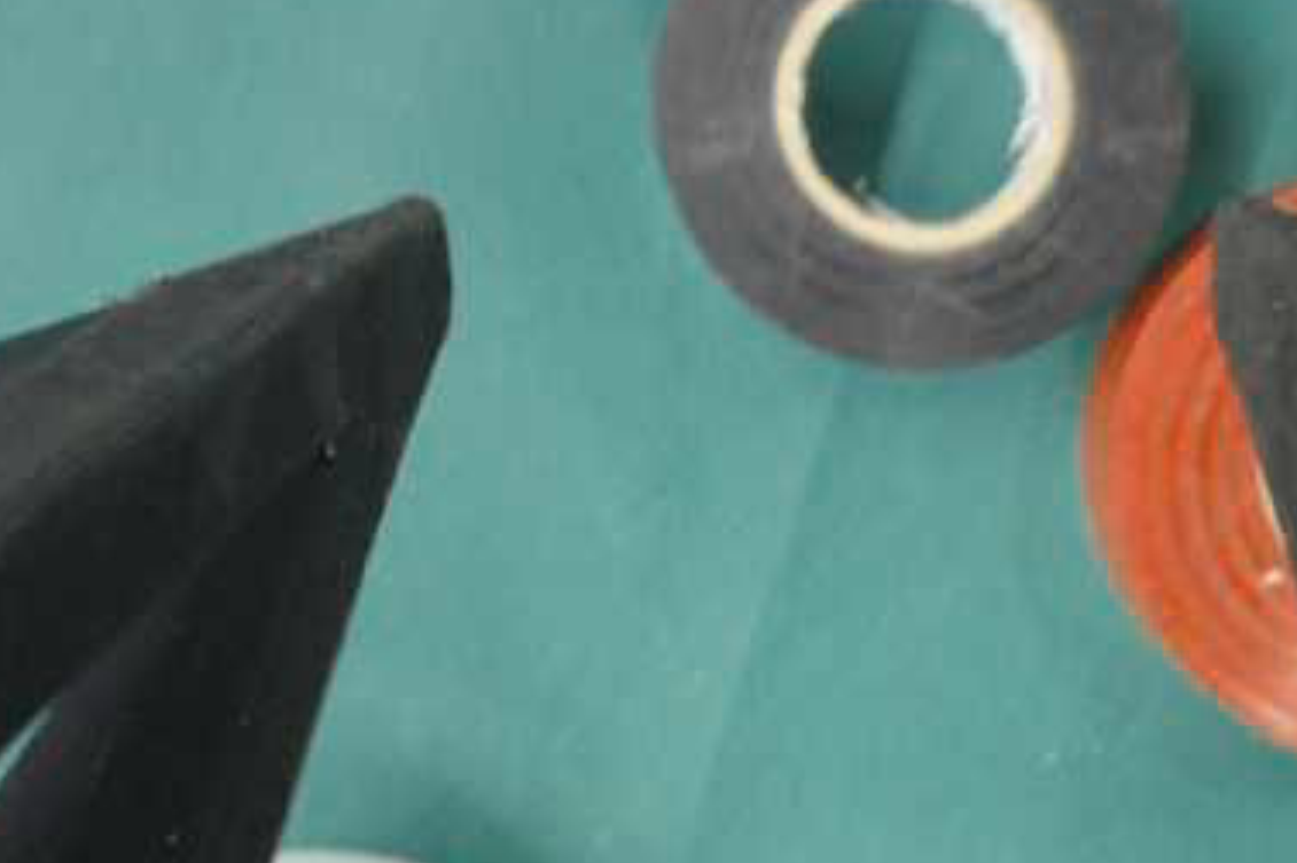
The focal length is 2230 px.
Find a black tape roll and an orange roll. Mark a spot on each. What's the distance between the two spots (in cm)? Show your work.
Black tape roll: pixel (720, 32), depth ≈ 26.5 cm
Orange roll: pixel (1181, 483), depth ≈ 26.8 cm
Difference in the image plane ≈ 7.7 cm
Depth difference = 26.8 - 26.5 = 0.3 cm
Distance = sqrt(difference in the image plane^2 + depth difference^2) = sqrt(7.7^2 + 0.3^2) = 7.7 cm
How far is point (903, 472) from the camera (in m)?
0.284
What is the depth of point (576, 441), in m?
0.280
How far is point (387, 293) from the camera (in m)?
0.137
